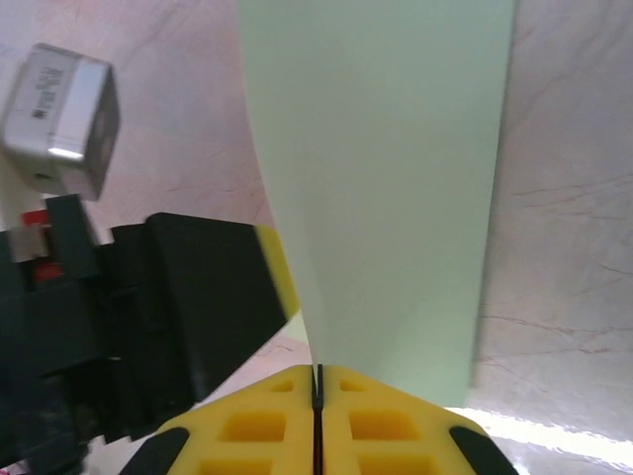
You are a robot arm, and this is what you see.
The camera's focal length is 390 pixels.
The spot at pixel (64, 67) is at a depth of 13 centimetres.
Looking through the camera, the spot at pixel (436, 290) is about 14 centimetres away.
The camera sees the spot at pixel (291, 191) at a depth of 19 centimetres.
